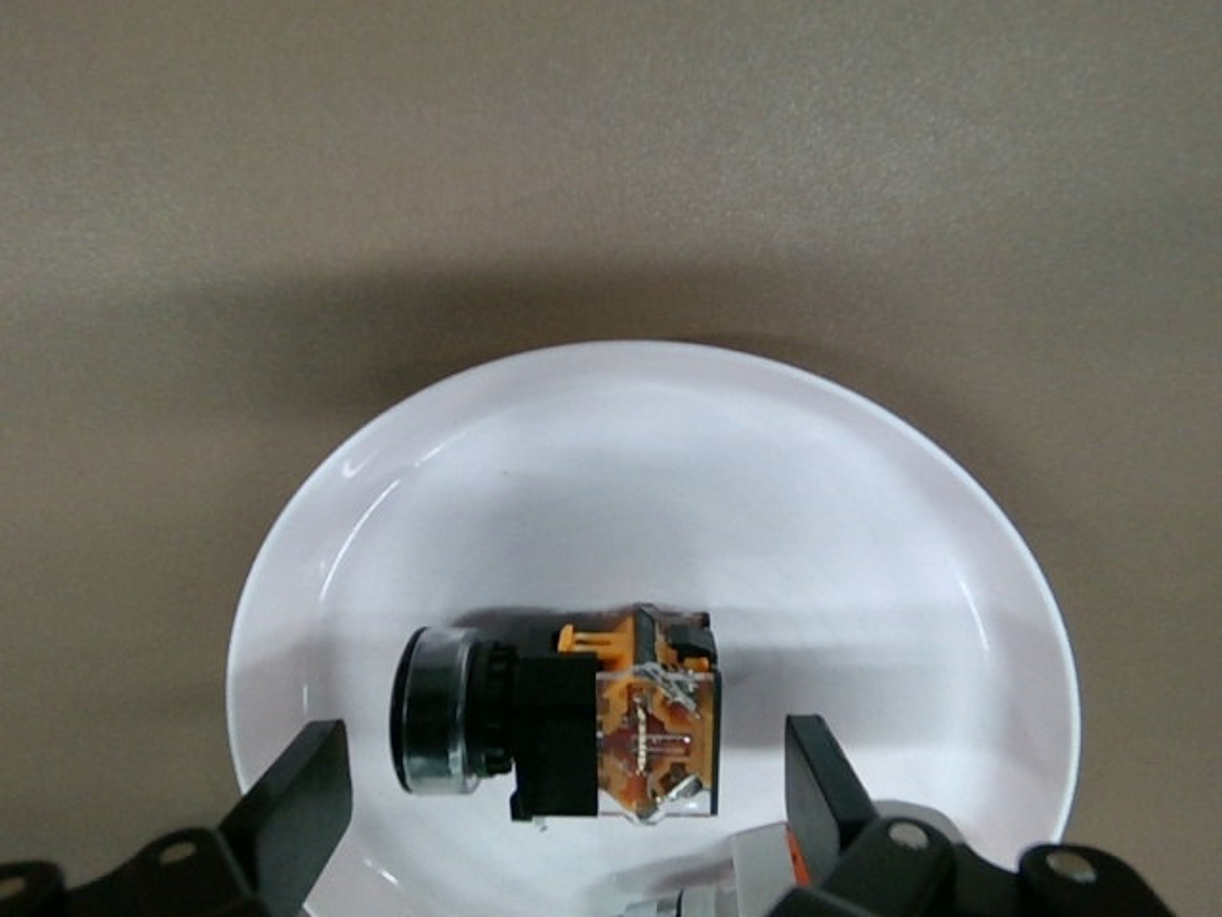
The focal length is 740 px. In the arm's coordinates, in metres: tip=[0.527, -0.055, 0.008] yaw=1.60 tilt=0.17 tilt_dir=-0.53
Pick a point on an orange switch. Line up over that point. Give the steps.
Orange switch: pixel (564, 719)
Going straight down, the gripper lands at: (566, 730)
Error right in the image ~ 0.000 m
Error up in the image ~ 0.007 m
Image right, in the arm's axes = (cos(yaw), sin(yaw)) = (cos(1.60), sin(1.60)) = (-0.029, 1.000)
Image up, in the arm's axes = (-sin(yaw), cos(yaw)) = (-1.000, -0.029)
Move = error right * image right + error up * image up = 0.000 * (-0.029, 1.000) + 0.007 * (-1.000, -0.029) = (-0.007, 0.000) m
New position = tip + move = (0.527, -0.055) + (-0.007, 0.000) = (0.520, -0.055) m
Distance to move = sqrt((-0.007)**2 + 0.000**2) = 0.007 m
Lined up already (within 0.02 m)? 0.007 < 0.02, so yes
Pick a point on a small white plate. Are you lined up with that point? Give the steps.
Small white plate: pixel (669, 461)
Going straight down, the gripper lands at: (566, 730)
Error right in the image ~ 0.022 m
Error up in the image ~ 0.057 m
Image right, in the arm's axes = (cos(yaw), sin(yaw)) = (cos(1.60), sin(1.60)) = (-0.029, 1.000)
Image up, in the arm's axes = (-sin(yaw), cos(yaw)) = (-1.000, -0.029)
Move = error right * image right + error up * image up = 0.022 * (-0.029, 1.000) + 0.057 * (-1.000, -0.029) = (-0.058, 0.020) m
New position = tip + move = (0.527, -0.055) + (-0.058, 0.020) = (0.469, -0.035) m
Distance to move = sqrt((-0.058)**2 + 0.020**2) = 0.061 m
Lined up (within 0.02 m)? 0.061 >= 0.02, so no
